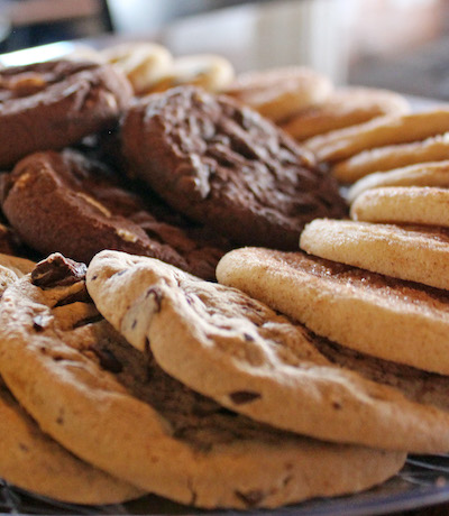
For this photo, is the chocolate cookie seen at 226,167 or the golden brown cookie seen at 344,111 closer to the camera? The chocolate cookie is closer.
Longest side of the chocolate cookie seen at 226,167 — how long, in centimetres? Estimated 7.7 cm.
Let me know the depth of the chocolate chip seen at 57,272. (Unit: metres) Around 0.218 m.
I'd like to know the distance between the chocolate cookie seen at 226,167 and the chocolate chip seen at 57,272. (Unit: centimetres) My estimate is 7.5 cm.
